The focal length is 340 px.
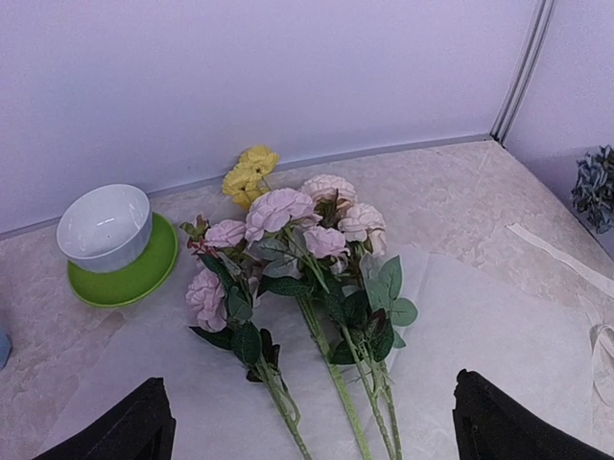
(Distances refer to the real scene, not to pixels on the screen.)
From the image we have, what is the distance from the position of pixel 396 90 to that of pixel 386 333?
421 millimetres

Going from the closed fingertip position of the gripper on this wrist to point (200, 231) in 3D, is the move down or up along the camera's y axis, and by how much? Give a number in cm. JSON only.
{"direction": "up", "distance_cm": 5.0}

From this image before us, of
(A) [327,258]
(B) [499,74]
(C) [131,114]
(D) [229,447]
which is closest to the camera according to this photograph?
(D) [229,447]

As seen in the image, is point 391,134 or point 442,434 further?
point 391,134

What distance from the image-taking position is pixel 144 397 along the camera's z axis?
0.080 metres

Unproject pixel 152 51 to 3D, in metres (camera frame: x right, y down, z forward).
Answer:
(-0.192, -0.222, 0.349)

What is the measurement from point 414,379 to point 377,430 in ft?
0.221

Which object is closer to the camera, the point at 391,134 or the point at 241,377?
the point at 241,377

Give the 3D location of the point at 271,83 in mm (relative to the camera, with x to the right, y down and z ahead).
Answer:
(-51, -209, 450)

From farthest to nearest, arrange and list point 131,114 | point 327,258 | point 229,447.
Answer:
1. point 131,114
2. point 327,258
3. point 229,447

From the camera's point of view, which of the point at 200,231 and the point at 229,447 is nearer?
the point at 229,447

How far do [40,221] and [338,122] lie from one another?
525 millimetres

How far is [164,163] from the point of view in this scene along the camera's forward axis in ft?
1.542

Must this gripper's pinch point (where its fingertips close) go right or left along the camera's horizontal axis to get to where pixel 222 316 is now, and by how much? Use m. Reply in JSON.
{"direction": "left", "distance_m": 0.083}

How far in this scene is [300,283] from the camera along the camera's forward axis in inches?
12.97

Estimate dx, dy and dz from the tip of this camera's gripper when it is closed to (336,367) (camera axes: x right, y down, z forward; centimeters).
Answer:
(2.7, 8.3, 21.9)

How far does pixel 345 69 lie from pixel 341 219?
252 mm

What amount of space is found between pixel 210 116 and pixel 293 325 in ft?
1.005

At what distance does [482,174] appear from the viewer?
0.572 meters

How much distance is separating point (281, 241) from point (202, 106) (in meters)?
0.240

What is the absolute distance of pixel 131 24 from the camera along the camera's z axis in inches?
12.33

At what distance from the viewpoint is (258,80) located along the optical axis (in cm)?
43.9

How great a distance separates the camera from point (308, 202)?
1.070 feet

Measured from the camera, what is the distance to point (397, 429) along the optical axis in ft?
0.891

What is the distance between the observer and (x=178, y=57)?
36.9 centimetres

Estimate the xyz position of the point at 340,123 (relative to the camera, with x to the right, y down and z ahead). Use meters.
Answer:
(0.054, -0.179, 0.547)

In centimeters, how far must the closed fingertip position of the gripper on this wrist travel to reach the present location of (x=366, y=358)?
21.9
